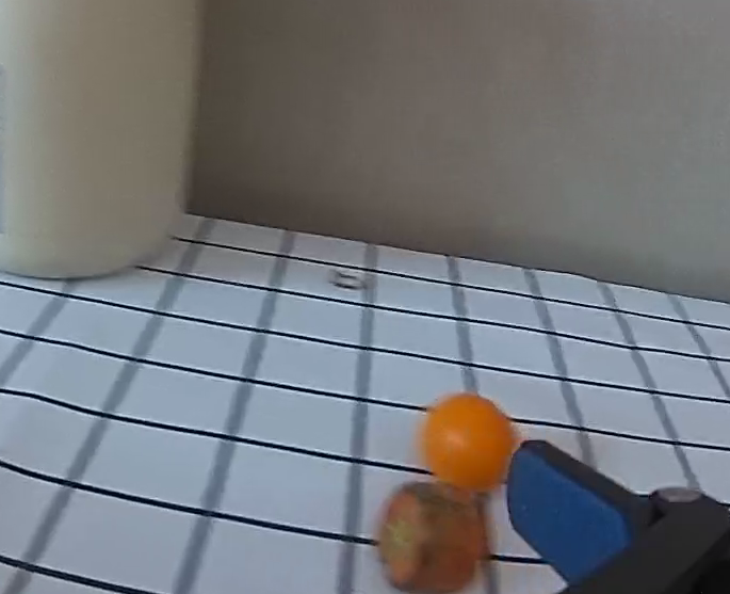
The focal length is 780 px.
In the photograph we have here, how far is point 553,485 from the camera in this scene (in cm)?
12.2

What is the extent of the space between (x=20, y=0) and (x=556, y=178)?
0.321m

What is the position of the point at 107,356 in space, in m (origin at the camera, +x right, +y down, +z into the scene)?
(-0.109, 0.026, 0.324)

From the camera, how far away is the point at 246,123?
1.528 ft

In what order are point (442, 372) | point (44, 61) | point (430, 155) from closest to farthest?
point (44, 61) < point (442, 372) < point (430, 155)

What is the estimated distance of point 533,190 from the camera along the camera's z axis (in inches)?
18.84

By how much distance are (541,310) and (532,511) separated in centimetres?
31.3

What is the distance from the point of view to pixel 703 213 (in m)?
0.481

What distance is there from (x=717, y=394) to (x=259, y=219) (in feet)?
0.948

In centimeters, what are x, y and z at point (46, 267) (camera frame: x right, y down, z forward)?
(-15.3, -1.4, 36.2)

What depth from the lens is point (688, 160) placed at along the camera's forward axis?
1.531 ft

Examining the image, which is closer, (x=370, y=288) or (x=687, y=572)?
(x=687, y=572)

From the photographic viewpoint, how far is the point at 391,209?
19.13 inches

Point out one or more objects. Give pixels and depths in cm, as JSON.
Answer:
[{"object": "small orange fruit", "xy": [468, 438], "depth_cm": 27.5}, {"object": "thermos", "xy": [71, 15], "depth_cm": 31.2}, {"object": "cloth", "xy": [167, 388], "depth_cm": 31.3}, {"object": "brownish-orange chunk", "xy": [434, 538], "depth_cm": 22.8}]

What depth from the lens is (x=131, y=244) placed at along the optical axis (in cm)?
38.1

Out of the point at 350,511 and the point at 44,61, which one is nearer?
the point at 350,511

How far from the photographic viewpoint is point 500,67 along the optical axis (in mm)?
448

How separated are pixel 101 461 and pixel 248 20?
280 millimetres
